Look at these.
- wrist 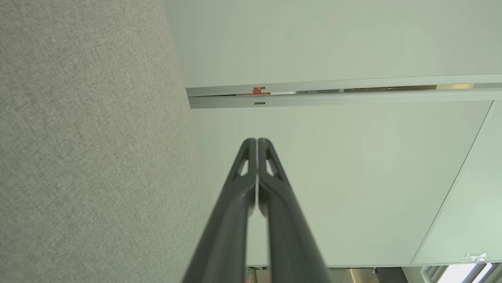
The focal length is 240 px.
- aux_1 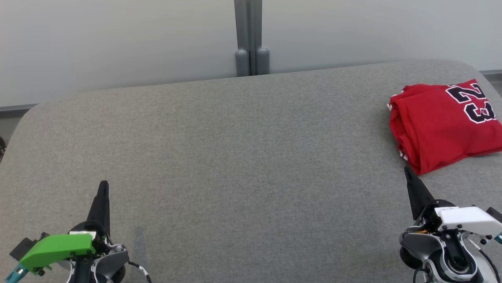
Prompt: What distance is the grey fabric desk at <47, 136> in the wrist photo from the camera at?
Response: In camera coordinates, the grey fabric desk at <47, 136> in the wrist photo has a depth of 15.2 cm.

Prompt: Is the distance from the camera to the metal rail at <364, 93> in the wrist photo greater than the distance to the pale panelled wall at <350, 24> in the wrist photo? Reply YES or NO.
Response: YES

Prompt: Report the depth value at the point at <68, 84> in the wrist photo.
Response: Seen from the camera, the point at <68, 84> in the wrist photo lies at a depth of 16.8 cm.

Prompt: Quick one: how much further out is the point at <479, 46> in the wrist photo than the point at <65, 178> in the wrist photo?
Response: The distance from the camera to the point at <479, 46> in the wrist photo exceeds that to the point at <65, 178> in the wrist photo by 46.2 cm.

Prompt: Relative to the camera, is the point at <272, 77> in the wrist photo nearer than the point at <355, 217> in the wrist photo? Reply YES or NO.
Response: YES

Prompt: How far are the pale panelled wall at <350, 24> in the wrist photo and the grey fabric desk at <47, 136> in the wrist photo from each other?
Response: The distance from the pale panelled wall at <350, 24> in the wrist photo to the grey fabric desk at <47, 136> in the wrist photo is 68.3 cm.

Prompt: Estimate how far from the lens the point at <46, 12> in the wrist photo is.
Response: Measured from the camera, the point at <46, 12> in the wrist photo is 14.9 cm away.

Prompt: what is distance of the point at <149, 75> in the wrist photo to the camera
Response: The estimated depth of the point at <149, 75> in the wrist photo from the camera is 28.2 cm.

